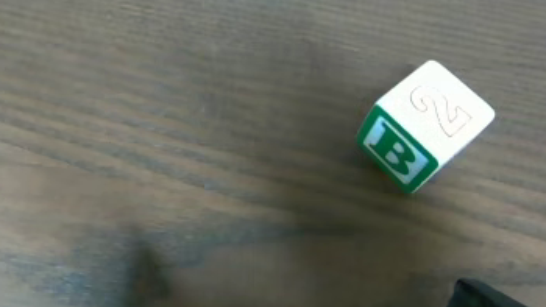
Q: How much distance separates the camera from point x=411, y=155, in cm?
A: Its depth is about 18.3 centimeters.
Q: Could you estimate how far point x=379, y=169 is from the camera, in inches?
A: The depth is 8.0 inches.
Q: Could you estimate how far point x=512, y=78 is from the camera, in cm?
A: Point x=512, y=78 sits about 22.9 centimeters away.
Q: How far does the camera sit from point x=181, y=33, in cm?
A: I'd estimate 21.6 centimeters.
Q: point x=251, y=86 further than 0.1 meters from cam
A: yes
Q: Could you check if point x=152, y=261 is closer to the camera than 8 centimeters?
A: no
